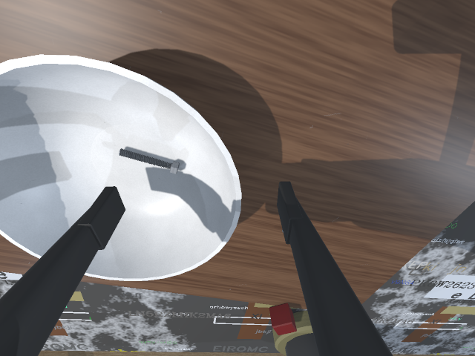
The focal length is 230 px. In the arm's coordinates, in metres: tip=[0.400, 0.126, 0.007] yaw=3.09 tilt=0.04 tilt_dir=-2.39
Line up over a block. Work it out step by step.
Block: at (282, 319)
Where the gripper would land: (202, 179)
Gap right in the image ≈ 0.071 m
Gap up in the image ≈ -0.192 m
Image right, in the arm's axes = (cos(yaw), sin(yaw)) = (cos(3.09), sin(3.09)) = (-0.999, 0.052)
Image up, in the arm's axes = (-sin(yaw), cos(yaw)) = (-0.052, -0.999)
Move = gap right * image right + gap up * image up = 0.071 * (-0.999, 0.052) + (-0.192) * (-0.052, -0.999) = (-0.061, 0.196) m
Goal = tip + move = (0.400, 0.126) + (-0.061, 0.196) = (0.339, 0.322) m
Distance to move = sqrt((-0.061)^2 + 0.196^2) = 0.205 m
Lined up before moving (within 0.02 m)? 0.205 >= 0.02, so no
